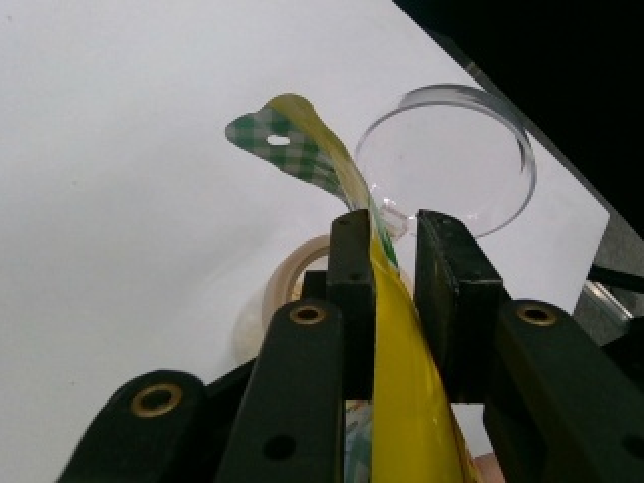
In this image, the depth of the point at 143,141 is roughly thirty centimetres.
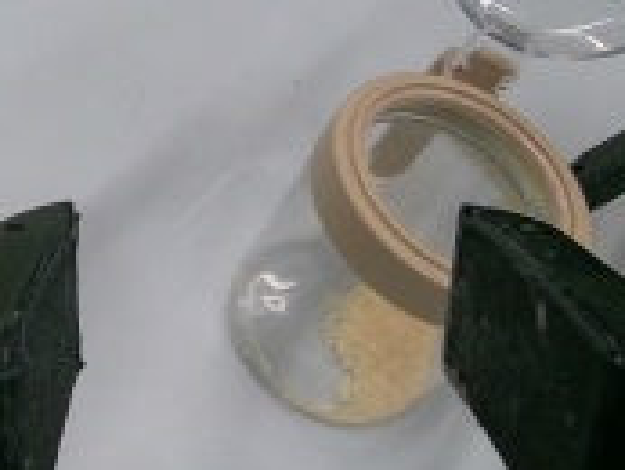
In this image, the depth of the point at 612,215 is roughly thirty-nine centimetres.
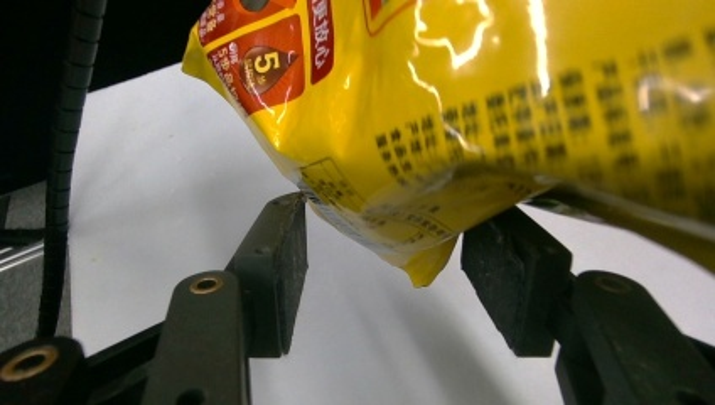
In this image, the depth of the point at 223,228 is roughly twenty centimetres.
